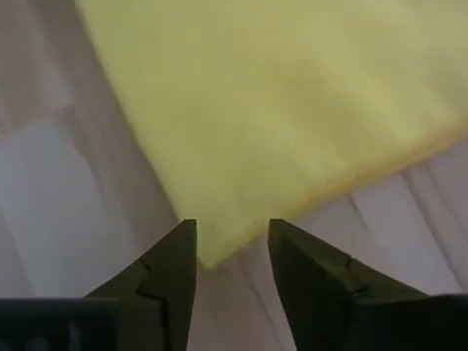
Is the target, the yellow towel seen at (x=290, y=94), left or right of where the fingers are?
right
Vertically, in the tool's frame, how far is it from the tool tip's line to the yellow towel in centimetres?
up 4.0 cm
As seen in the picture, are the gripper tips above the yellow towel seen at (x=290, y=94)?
no
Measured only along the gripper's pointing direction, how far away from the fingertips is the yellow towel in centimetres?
4.4 cm
